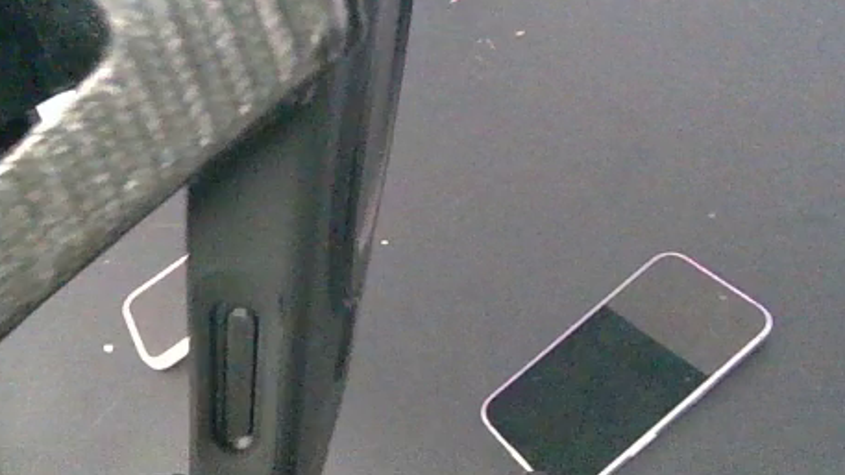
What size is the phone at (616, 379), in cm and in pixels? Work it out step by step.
Physical size ~ 14.9 cm
Edge pixels: (519, 462), (729, 283)
Size in pixels = sqrt((729 - 519)**2 + (462 - 283)**2) = 276 px
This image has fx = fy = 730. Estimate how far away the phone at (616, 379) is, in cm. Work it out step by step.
Depth = focal length * physical size / size in pixels = 730 * 14.9 / 276 = 39.4 cm
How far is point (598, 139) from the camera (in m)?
0.487
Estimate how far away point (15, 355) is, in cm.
57.6
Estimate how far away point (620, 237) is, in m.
0.438
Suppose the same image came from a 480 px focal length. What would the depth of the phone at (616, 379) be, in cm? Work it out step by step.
Depth = focal length * physical size / size in pixels = 480 * 14.9 / 276 = 25.9 cm
